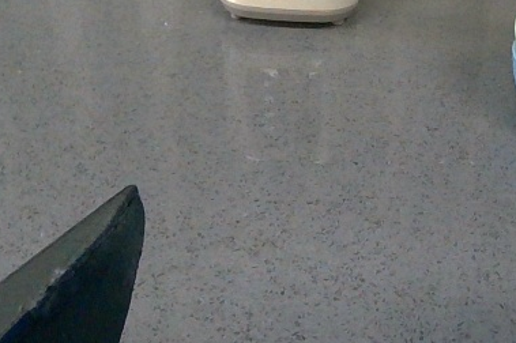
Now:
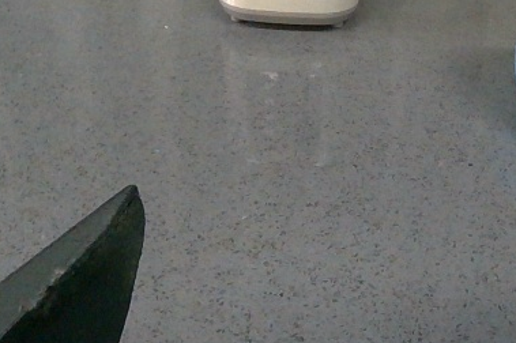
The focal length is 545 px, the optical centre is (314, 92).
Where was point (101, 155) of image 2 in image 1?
[100, 153]
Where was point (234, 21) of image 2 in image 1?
[234, 18]
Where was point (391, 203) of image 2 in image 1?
[392, 201]
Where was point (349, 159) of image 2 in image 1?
[349, 157]
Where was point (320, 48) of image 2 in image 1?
[320, 45]
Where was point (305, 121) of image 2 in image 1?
[306, 119]
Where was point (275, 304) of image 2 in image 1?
[276, 302]
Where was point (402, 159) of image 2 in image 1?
[403, 157]
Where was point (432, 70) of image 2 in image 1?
[432, 67]
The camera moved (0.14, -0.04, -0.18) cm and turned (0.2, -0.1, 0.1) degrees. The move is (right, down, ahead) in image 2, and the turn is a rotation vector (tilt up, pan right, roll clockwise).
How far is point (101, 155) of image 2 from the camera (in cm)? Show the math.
Match in image 1: (100, 153)
Lens distortion: small
Corrected for the turn = (100, 153) rotated by (-0.2, 0.1, -0.1) degrees = (101, 155)
Disparity in x = 101 - 101 = 0 px, too small to triangulate
Depth by eye ≈ 39.1 cm
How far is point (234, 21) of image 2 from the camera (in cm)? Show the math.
Match in image 1: (234, 18)
Lens distortion: small
Corrected for the turn = (234, 18) rotated by (-0.2, 0.1, -0.1) degrees = (235, 20)
Disparity in x = 235 - 234 = 1 px, too small to triangulate
Depth by eye ≈ 58.8 cm
